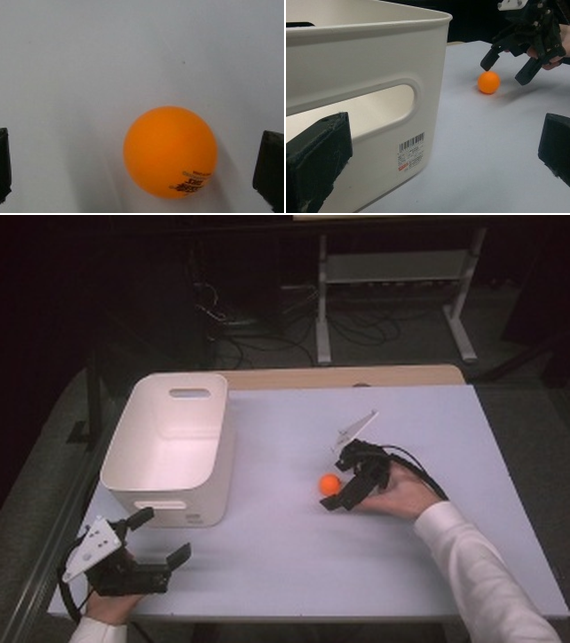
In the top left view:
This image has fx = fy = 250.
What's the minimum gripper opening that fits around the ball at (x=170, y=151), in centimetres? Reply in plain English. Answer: Best guess: 3.8 cm.
